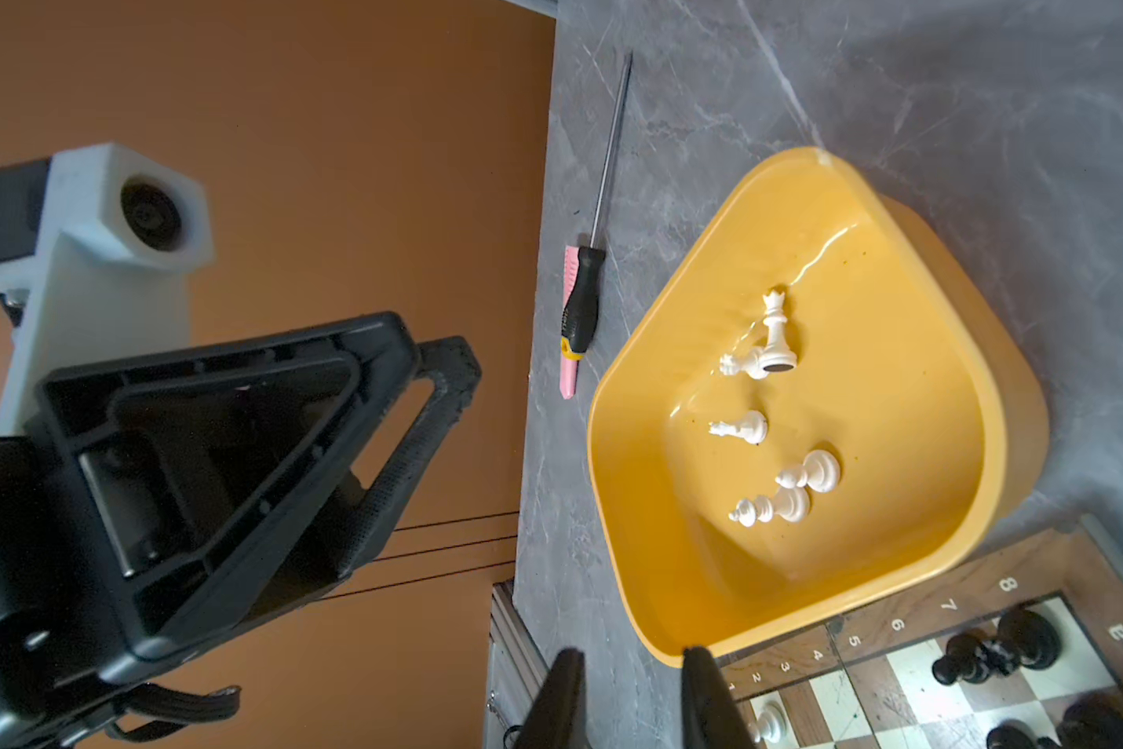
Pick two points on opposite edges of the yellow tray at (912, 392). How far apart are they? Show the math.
Actual size ≈ 16.7 cm
Opposite edges: (676, 272), (896, 590)
Size in the image = √((896 - 676)² + (590 - 272)²) = 387 px
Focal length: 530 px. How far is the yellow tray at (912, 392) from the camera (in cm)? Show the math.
Depth = focal length · actual size / size in the image = 530 · 16.7 / 387 = 22.9 cm
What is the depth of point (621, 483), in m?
0.360
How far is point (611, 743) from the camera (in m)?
0.472
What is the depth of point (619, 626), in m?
0.461
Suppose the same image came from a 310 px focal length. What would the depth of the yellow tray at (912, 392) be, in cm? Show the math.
Depth = focal length · actual size / size in the image = 310 · 16.7 / 387 = 13.4 cm
